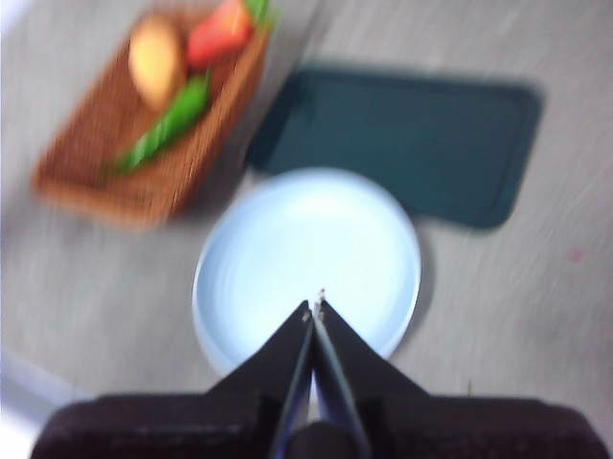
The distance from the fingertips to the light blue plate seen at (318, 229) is 288 millimetres.
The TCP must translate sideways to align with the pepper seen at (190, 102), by 140 millimetres left.
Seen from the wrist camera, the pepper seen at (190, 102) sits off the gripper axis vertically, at 28 millimetres up.
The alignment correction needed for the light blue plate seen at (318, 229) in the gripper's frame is 4 millimetres right and 77 millimetres down.
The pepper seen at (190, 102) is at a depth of 487 millimetres.
